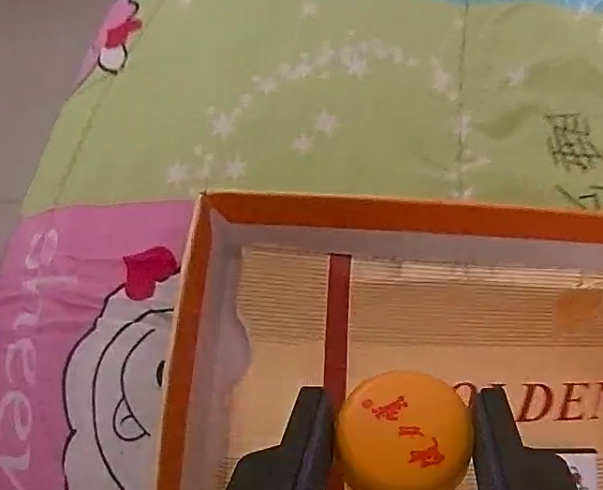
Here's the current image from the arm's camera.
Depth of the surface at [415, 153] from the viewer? 20 centimetres
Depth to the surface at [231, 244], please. 17 centimetres
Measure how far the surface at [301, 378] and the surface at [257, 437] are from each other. 2 centimetres
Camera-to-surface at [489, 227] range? 15 centimetres
